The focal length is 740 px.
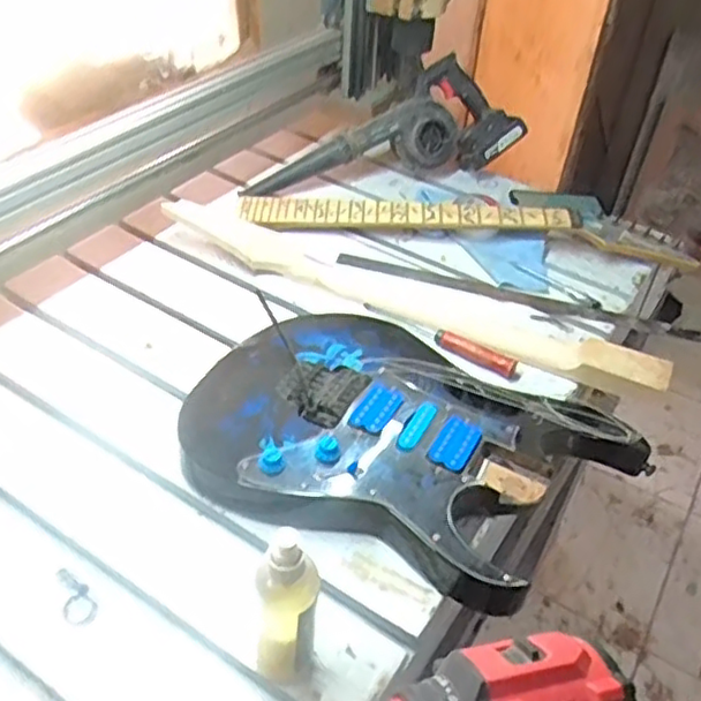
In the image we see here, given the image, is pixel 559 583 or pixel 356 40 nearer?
pixel 356 40

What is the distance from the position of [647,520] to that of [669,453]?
0.218 meters

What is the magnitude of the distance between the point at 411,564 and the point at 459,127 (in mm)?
777

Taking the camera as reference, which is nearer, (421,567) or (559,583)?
(421,567)

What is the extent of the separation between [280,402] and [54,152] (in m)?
0.604

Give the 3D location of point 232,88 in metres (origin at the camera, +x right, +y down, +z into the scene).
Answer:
(-0.185, -0.410, 1.163)

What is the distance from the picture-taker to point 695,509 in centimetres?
175.5

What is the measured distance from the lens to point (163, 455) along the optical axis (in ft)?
2.600

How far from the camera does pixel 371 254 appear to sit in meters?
1.065

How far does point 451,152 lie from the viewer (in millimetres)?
1230

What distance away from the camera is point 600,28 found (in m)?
1.768

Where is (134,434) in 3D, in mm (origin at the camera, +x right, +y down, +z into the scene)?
(-237, 92, 816)

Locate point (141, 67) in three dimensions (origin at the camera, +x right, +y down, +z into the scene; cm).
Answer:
(-37.0, -50.1, 131.6)

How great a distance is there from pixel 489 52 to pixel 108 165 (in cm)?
174.9

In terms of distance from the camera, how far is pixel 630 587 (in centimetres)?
153.5

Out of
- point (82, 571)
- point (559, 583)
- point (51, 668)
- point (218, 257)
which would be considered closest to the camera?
point (51, 668)

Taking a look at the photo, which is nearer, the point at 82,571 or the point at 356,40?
the point at 82,571

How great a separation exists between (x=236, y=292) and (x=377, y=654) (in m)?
0.515

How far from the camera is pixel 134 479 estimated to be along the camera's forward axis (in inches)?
30.15

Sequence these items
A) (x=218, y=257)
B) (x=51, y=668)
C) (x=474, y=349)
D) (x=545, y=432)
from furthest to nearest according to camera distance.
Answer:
(x=218, y=257), (x=474, y=349), (x=545, y=432), (x=51, y=668)

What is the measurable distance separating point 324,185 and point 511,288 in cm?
35.2

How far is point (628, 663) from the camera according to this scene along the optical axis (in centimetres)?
146.6

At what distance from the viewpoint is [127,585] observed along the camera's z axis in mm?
673
